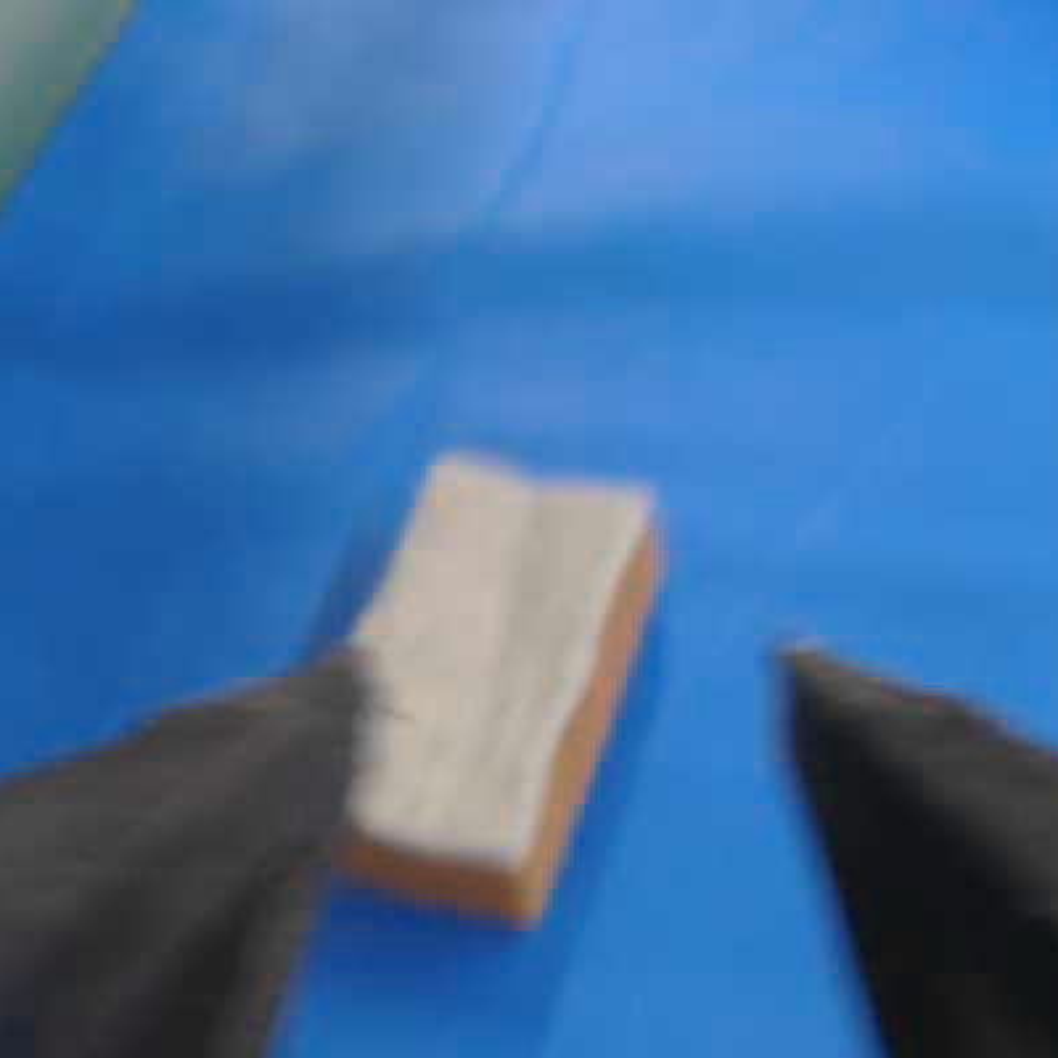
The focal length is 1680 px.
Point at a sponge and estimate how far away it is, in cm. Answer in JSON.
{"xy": [503, 683], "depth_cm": 35.0}
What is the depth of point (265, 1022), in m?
0.139
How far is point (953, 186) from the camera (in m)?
0.524
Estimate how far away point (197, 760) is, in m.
0.124
